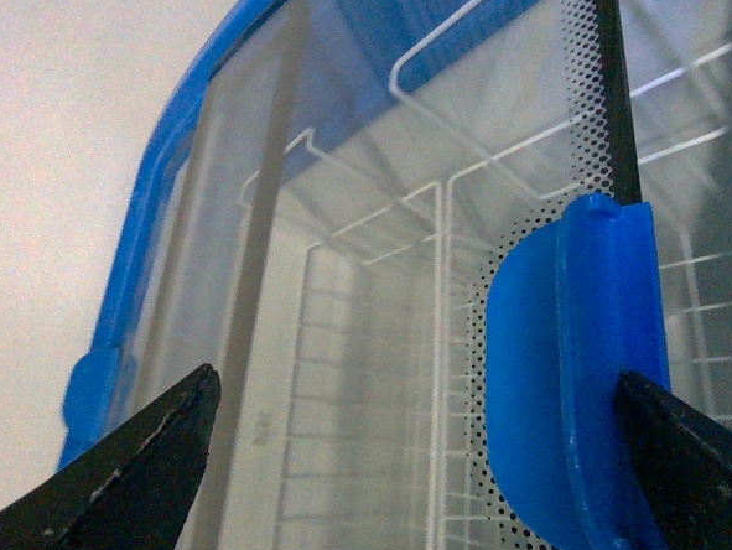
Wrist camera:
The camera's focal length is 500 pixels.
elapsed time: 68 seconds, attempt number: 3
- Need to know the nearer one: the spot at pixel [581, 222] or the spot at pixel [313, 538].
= spot at pixel [581, 222]
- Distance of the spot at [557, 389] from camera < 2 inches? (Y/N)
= N
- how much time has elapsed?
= 68 seconds
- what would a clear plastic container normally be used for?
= it's normally used for storing things while keeping them visible.
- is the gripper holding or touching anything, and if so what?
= the right finger seems to be touching a smooth piece with a raised ridge, coloured blue.
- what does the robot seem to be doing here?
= handling part of a container
